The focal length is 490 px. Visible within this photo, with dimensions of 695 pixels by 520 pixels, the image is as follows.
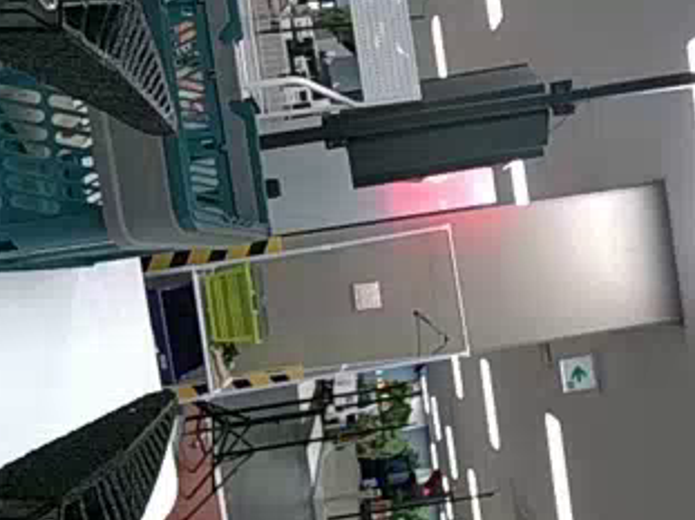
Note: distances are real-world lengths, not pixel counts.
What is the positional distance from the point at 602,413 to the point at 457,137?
2.72 metres

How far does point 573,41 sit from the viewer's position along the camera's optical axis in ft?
10.30

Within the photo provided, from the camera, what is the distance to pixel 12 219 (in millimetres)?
355

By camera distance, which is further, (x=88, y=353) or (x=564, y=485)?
(x=564, y=485)

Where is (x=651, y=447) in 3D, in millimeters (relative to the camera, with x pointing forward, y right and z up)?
(2790, 1825, -1128)

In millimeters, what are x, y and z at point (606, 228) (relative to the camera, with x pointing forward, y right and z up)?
(2354, 1300, 157)

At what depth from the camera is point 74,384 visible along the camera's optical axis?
2.006ft

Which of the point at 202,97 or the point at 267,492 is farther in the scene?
the point at 267,492

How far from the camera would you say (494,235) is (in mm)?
2377

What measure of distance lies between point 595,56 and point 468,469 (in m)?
5.39

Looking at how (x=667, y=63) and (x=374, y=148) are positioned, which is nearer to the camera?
(x=374, y=148)

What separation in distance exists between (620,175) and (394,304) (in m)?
1.61

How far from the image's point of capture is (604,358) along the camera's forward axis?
325.2 cm

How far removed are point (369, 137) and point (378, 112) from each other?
0.09m

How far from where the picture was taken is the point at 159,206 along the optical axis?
34.3cm

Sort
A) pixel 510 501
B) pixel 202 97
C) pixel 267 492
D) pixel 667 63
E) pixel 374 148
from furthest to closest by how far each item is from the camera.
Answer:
1. pixel 510 501
2. pixel 267 492
3. pixel 667 63
4. pixel 374 148
5. pixel 202 97

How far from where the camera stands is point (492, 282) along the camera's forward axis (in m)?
2.38

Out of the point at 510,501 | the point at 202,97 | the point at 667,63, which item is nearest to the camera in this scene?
the point at 202,97

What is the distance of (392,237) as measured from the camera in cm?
228.3

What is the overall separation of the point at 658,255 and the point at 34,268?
103.02 inches

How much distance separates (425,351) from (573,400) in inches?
86.69

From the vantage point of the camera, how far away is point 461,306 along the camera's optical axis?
7.470 ft

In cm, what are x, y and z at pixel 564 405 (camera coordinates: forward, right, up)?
(406.7, 187.2, -125.4)
